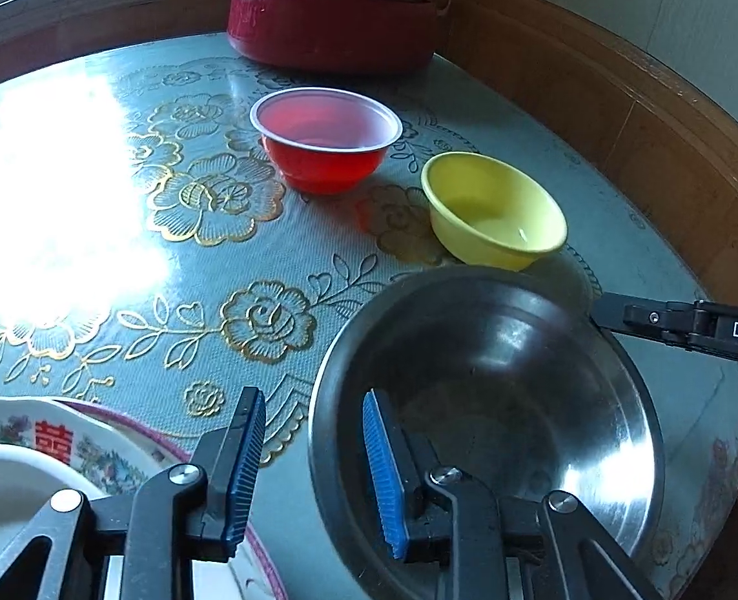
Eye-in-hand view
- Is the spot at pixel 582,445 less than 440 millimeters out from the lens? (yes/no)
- yes
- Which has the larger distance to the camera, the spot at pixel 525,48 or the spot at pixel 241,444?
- It's the spot at pixel 525,48.
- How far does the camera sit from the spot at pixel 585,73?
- 971 millimeters.
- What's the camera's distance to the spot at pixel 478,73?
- The spot at pixel 478,73 sits about 1349 millimeters away.
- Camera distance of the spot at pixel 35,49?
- I'd estimate 718 millimeters.
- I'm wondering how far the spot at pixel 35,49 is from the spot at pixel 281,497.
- Somewhere around 1435 millimeters.
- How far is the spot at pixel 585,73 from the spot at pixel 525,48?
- ~262 millimeters
